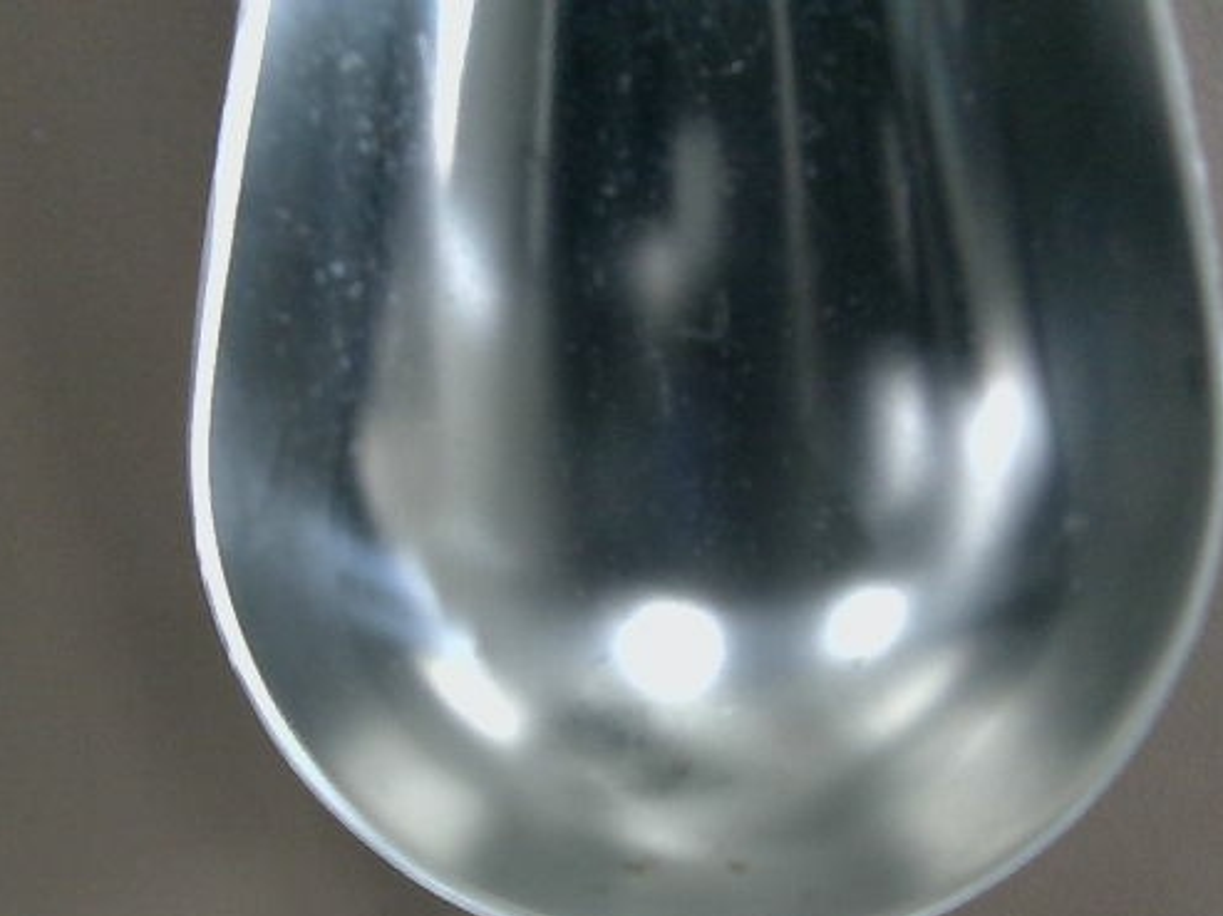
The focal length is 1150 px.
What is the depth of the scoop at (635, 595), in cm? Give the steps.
True size ≈ 11.8 cm
Opposite edges: (209, 595), (1206, 595)
Apparent size = 1206 − 209 = 997 px
Distance from the camera = focal length × true size ÷ apparent size = 1150 × 11.8 ÷ 997 = 13.6 cm
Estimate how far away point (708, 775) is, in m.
0.137
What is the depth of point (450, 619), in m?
0.139
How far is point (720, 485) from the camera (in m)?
0.141
